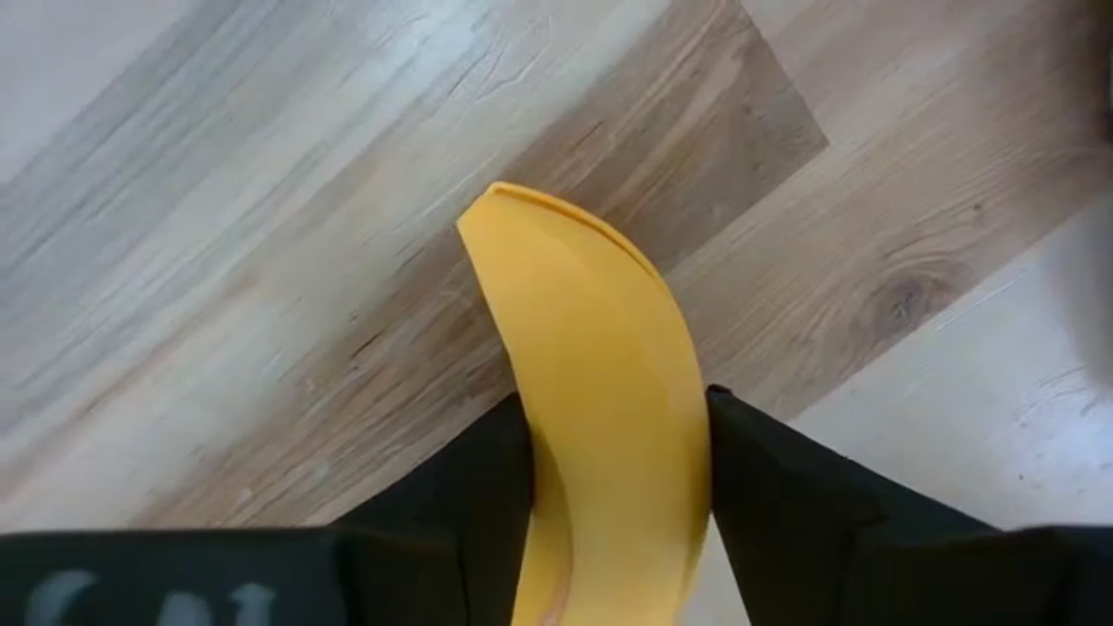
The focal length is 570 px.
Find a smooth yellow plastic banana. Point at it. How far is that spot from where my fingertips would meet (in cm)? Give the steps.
Where the fingertips would meet: pixel (614, 417), depth ≈ 11.0 cm
Smooth yellow plastic banana: pixel (588, 320), depth ≈ 7.5 cm
Ahead = object depth - fingertip depth = 7.5 - 11.0 = -3.5 cm
Right of the fingertips ≈ -0.7 cm
Down from the fingertips ≈ -1.9 cm
Total distance = sqrt(ahead^2 + right^2 + down^2) = sqrt((-3.5)^2 + (-0.7)^2 + (-1.9)^2) = 4.0 cm
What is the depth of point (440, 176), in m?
0.100
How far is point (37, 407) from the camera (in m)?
0.106
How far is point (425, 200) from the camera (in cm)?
10.1
